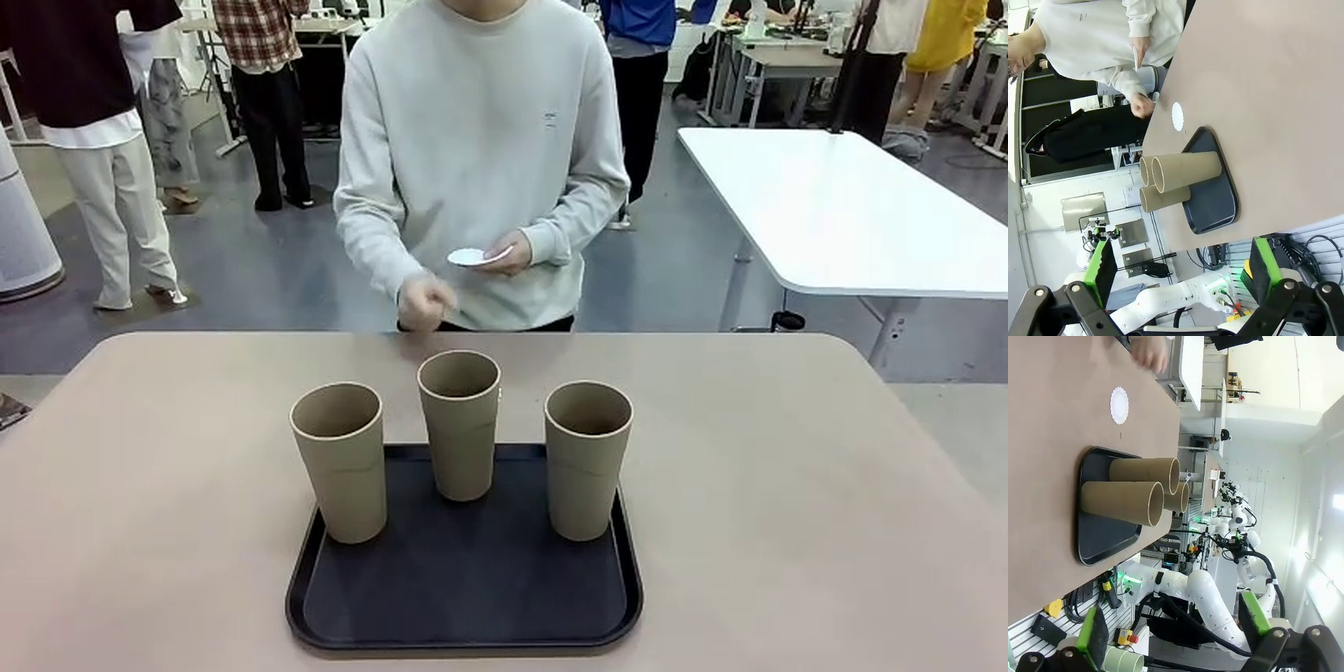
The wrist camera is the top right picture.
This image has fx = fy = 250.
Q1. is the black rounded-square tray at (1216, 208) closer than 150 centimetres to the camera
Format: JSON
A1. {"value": true}

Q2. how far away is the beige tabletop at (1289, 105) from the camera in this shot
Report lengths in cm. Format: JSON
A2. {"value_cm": 38.3}

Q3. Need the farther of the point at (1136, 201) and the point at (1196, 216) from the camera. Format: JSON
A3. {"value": "point at (1136, 201)"}

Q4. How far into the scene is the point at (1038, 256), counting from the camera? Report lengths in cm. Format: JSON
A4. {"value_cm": 356.3}

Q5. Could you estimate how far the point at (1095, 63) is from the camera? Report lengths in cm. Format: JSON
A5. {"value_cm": 87.0}

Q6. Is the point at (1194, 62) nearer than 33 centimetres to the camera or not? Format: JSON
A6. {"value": false}

